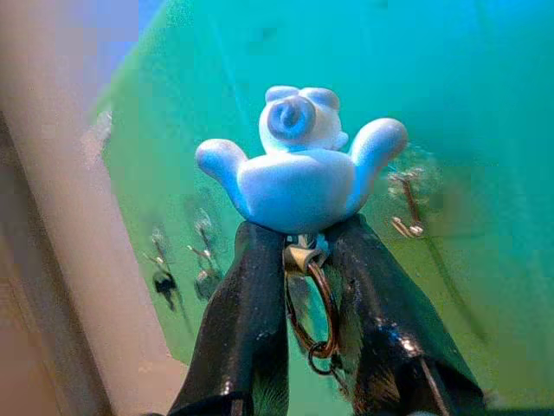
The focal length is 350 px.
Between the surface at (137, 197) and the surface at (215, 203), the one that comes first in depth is the surface at (215, 203).
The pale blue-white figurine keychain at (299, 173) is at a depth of 84 millimetres.
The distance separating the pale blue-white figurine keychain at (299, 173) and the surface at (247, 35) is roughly 134 millimetres.
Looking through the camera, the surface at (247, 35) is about 187 millimetres away.
